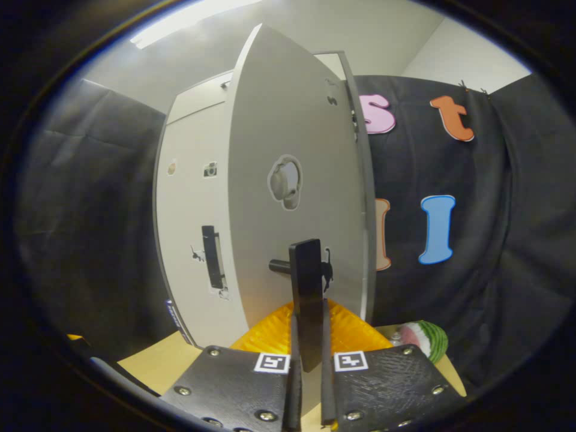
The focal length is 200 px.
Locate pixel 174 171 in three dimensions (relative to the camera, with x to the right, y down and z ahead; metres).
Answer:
(-0.295, -0.130, 0.426)

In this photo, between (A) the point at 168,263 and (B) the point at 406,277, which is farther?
(B) the point at 406,277

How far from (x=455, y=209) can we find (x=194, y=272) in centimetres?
94.0

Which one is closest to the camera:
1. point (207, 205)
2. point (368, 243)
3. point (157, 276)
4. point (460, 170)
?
point (368, 243)

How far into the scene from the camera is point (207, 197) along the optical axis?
0.40 m

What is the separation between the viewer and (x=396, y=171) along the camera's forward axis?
64.0 cm

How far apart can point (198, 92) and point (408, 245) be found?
95.2 centimetres

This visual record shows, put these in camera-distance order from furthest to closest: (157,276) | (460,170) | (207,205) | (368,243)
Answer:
(157,276), (460,170), (207,205), (368,243)

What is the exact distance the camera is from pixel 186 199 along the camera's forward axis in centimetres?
41.6

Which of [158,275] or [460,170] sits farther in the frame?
[158,275]

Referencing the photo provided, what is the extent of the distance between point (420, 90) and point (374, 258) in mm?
919

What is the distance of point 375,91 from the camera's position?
644 millimetres

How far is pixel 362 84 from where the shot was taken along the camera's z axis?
66.5 cm

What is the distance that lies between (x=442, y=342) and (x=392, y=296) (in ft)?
1.17

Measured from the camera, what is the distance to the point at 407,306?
2.220 feet

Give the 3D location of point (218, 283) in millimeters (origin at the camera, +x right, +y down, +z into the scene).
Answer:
(-146, 154, 357)

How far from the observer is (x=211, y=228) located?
1.160 feet

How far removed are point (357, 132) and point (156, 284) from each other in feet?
4.11

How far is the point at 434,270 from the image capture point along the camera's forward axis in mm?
622

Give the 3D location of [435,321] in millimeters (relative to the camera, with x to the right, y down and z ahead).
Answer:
(736, 622, 631)

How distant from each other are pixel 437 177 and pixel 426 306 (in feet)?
2.24

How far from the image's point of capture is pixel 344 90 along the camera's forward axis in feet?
1.02

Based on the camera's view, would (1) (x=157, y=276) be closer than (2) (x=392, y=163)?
No
